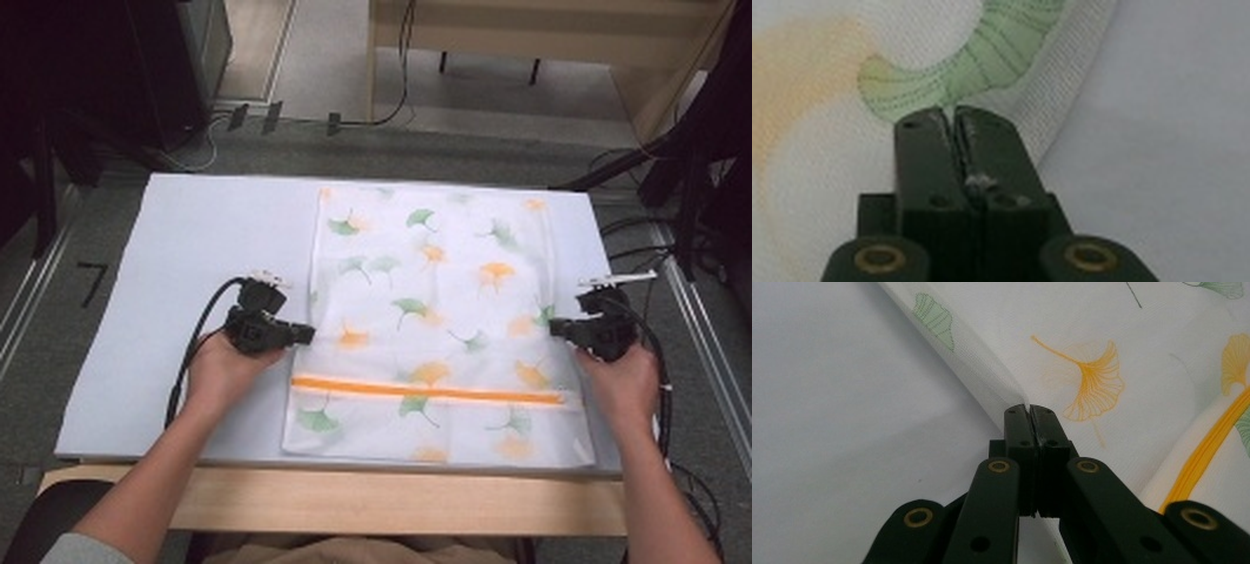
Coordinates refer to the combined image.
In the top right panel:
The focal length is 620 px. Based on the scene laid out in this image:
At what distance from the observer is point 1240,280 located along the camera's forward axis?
139mm

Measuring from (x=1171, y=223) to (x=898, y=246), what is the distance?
83mm

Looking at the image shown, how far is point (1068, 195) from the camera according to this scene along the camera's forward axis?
13.6 centimetres

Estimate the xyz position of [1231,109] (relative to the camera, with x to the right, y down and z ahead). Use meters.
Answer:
(0.052, -0.007, 0.150)

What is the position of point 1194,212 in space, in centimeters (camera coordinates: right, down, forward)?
(4.2, 1.6, 14.4)

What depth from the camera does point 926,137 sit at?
0.096 m

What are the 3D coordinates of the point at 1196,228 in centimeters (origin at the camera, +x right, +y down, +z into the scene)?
(4.2, 1.9, 14.2)

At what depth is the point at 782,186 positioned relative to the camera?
0.140 metres

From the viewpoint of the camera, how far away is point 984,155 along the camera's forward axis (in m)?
0.091

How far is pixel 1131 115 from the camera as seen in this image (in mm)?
143

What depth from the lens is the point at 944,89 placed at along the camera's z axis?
136 mm

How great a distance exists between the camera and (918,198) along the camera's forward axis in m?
0.081

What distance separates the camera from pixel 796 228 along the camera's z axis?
0.440ft
